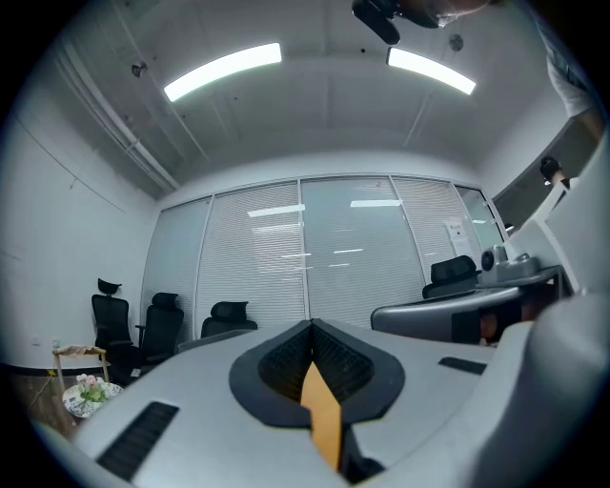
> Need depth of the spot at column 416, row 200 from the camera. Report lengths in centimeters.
About 131.9 cm.
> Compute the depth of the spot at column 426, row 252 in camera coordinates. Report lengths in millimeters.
Estimated at 1121 mm.
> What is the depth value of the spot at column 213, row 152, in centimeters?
Its depth is about 189.0 cm.
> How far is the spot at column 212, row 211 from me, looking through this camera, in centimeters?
Close to 146.7 cm.
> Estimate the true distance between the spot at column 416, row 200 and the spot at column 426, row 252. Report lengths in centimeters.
My estimate is 60.0 cm.
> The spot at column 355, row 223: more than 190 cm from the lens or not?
No
